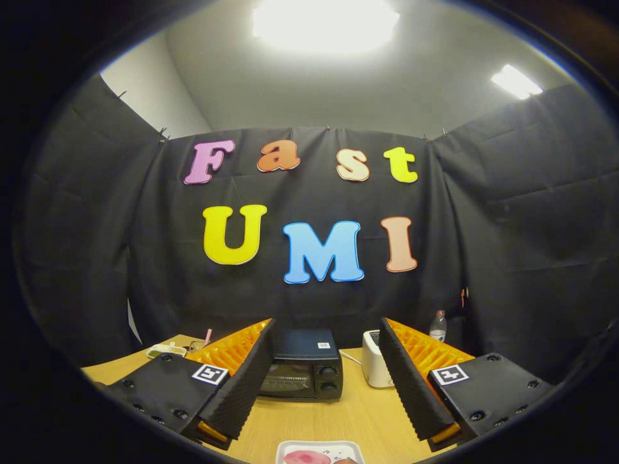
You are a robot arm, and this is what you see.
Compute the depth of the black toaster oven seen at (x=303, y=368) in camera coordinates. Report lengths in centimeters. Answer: The black toaster oven seen at (x=303, y=368) sits 38.3 cm from the camera.
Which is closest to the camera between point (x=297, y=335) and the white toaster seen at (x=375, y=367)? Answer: Point (x=297, y=335) and the white toaster seen at (x=375, y=367) differ in depth, and the closer of them is the white toaster seen at (x=375, y=367).
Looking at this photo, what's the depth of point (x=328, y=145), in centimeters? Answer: The camera is separated from point (x=328, y=145) by 103.7 cm.
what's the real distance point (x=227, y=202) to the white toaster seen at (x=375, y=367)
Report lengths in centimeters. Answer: The white toaster seen at (x=375, y=367) lies at a distance from point (x=227, y=202) of about 95.5 cm.
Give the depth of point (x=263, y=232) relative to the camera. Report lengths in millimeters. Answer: The camera is separated from point (x=263, y=232) by 909 mm.
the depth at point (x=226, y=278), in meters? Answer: In this image, the depth of point (x=226, y=278) is roughly 0.853 m.
